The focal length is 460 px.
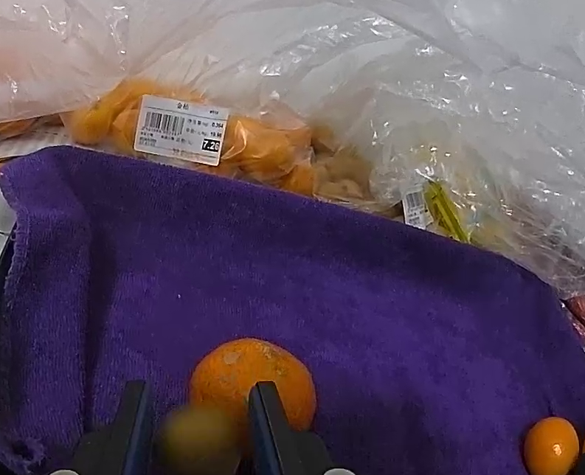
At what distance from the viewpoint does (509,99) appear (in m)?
0.237

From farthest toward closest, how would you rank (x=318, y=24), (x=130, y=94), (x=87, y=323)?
(x=130, y=94) > (x=318, y=24) > (x=87, y=323)

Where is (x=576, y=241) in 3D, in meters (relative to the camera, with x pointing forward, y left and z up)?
(0.291, -0.214, 0.003)

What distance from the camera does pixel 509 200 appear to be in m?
0.292

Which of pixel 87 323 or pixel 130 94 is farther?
pixel 130 94

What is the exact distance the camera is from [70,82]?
0.159 metres

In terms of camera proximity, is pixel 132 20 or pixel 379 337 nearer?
pixel 132 20

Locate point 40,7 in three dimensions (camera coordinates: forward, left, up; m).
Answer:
(0.147, 0.096, 0.098)

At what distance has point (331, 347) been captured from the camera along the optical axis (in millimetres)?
205

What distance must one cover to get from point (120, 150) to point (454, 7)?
0.703 feet

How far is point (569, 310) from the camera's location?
33.0 centimetres

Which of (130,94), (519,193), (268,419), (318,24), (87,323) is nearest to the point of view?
(268,419)

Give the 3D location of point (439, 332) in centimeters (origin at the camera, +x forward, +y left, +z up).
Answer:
(25.4, -8.8, -5.3)

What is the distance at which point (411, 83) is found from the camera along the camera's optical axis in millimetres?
260

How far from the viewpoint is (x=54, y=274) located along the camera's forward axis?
0.141 meters

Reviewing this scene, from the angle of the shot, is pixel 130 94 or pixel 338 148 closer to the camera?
pixel 130 94

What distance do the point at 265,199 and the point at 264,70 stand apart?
77mm

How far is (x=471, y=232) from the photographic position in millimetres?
307

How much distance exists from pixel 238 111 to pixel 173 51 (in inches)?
2.25

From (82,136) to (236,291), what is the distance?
0.149 meters

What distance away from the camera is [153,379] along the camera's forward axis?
15.3 cm

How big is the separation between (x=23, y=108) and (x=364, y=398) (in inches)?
7.56

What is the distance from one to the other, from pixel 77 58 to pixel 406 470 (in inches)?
8.49
